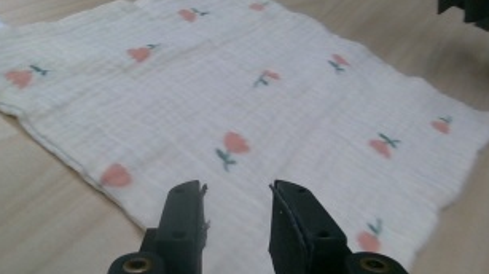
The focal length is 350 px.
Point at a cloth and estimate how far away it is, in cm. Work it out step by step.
Location: (249, 109)
Opposite edges: (52, 21), (414, 254)
Apparent span = √((414 - 52)² + (254 - 21)²) = 431 px
Actual span ≈ 28.5 cm
Depth = focal length × actual span / apparent span = 350 × 28.5 / 431 = 23.1 cm
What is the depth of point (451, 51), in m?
0.360
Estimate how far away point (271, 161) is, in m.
0.211
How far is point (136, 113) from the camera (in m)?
0.212
